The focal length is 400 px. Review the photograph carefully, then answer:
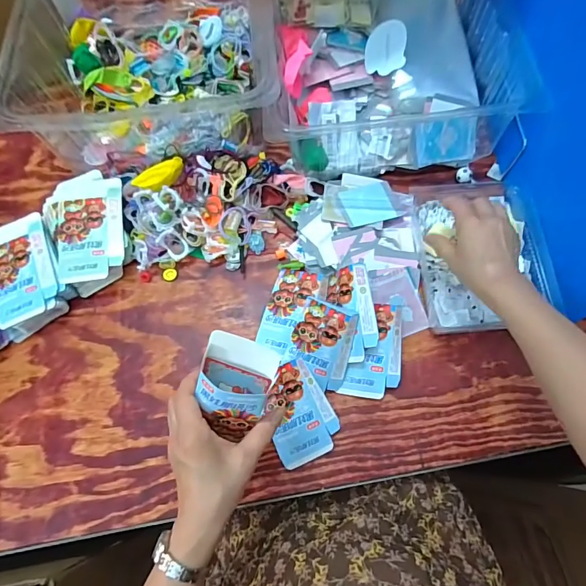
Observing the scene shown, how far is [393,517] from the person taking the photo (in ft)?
1.422

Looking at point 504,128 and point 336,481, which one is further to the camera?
point 504,128

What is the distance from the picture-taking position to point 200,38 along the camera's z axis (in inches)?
26.91

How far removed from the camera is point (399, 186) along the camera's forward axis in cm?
62.3

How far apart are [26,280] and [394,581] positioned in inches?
22.24

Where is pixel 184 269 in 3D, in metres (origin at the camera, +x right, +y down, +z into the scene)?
(-0.153, -0.031, 0.585)

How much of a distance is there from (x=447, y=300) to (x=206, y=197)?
0.363m

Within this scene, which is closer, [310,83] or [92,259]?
[92,259]

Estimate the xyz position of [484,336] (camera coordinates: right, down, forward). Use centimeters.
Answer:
(26.5, 6.0, 52.3)

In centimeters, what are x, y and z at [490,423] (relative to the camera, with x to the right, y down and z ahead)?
(25.1, 16.6, 47.2)

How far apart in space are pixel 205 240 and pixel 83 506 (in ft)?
1.209

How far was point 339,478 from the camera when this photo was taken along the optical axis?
0.463 m

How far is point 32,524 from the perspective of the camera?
47.1cm

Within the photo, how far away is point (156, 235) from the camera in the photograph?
0.572 metres

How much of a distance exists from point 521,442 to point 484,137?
44.7 cm

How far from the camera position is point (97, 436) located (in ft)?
1.650

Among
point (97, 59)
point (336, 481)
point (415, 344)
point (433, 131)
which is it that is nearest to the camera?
point (336, 481)

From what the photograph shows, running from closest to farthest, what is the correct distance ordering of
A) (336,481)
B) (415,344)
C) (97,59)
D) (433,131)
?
(336,481)
(415,344)
(433,131)
(97,59)

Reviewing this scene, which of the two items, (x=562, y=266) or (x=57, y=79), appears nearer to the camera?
(x=562, y=266)

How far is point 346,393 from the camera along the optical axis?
49.8 centimetres

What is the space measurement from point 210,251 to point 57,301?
0.684 feet

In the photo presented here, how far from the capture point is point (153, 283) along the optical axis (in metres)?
0.576

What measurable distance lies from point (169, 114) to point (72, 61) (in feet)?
0.501
